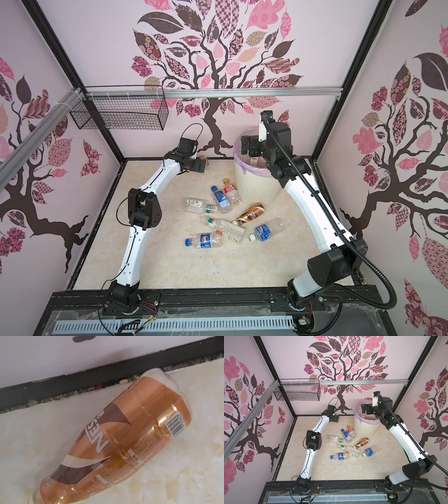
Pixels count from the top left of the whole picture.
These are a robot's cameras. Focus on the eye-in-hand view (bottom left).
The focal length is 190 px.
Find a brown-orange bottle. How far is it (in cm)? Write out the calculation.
Pixel: (127, 435)
Edge pixels: (81, 433), (123, 480)
Size in the image = √((123 - 81)² + (480 - 433)²) = 63 px
Actual size ≈ 5.1 cm
Depth = focal length × actual size / size in the image = 190 × 5.1 / 63 = 15.4 cm
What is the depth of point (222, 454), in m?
0.196
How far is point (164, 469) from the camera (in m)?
0.194
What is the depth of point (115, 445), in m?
0.144
